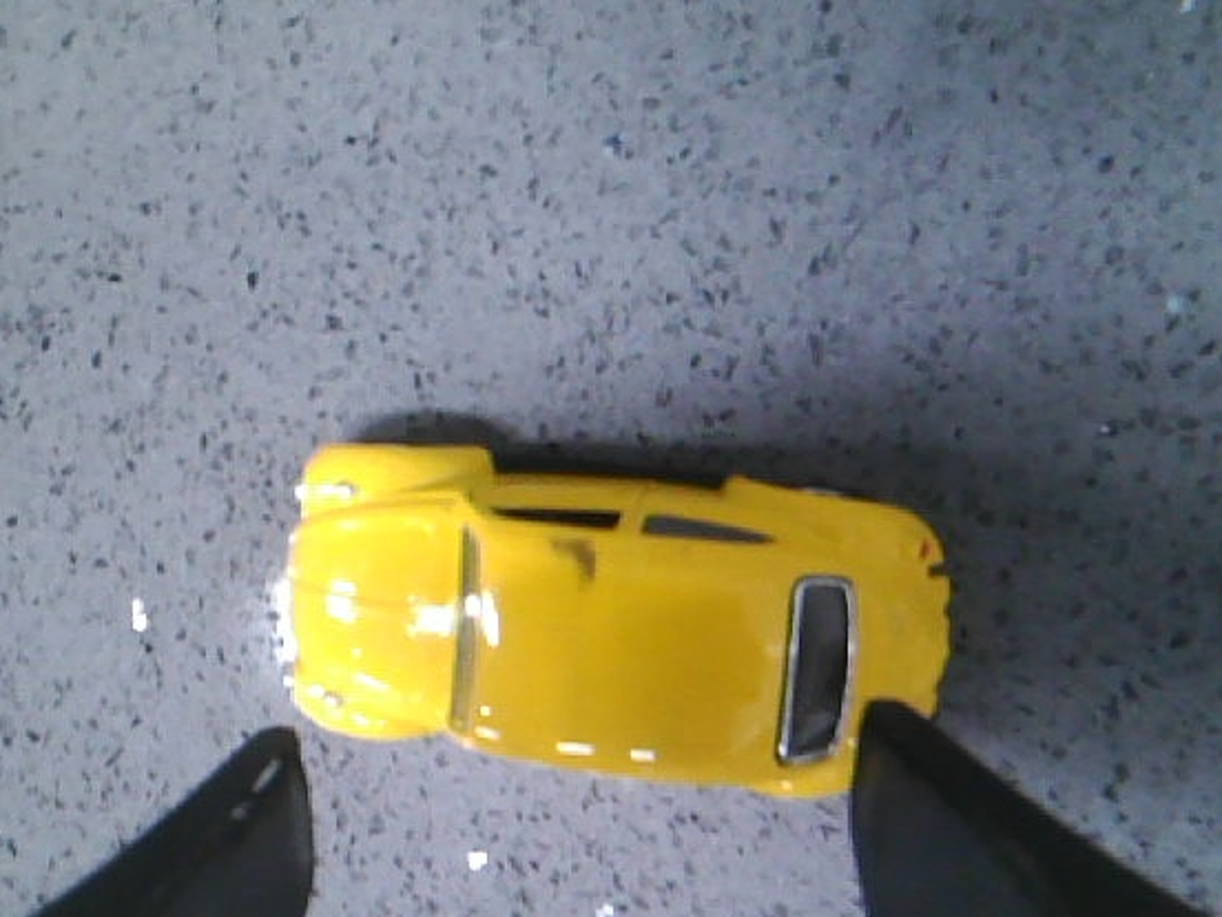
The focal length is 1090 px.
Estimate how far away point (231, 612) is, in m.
0.20
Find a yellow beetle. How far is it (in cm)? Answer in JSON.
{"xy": [649, 630], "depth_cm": 15.2}
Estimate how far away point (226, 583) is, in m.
0.20
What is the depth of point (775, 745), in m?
0.15
